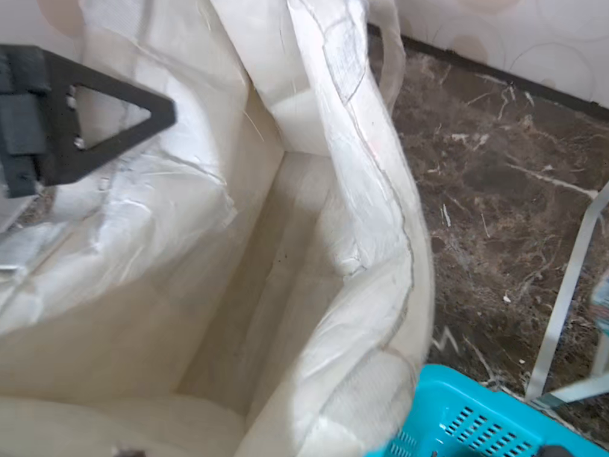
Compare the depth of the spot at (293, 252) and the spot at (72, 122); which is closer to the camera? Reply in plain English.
The closer one is the spot at (72, 122).

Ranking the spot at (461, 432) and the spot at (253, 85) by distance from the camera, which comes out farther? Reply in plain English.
The spot at (253, 85) is deeper.

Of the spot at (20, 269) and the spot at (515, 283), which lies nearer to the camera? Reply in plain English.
That would be the spot at (20, 269).

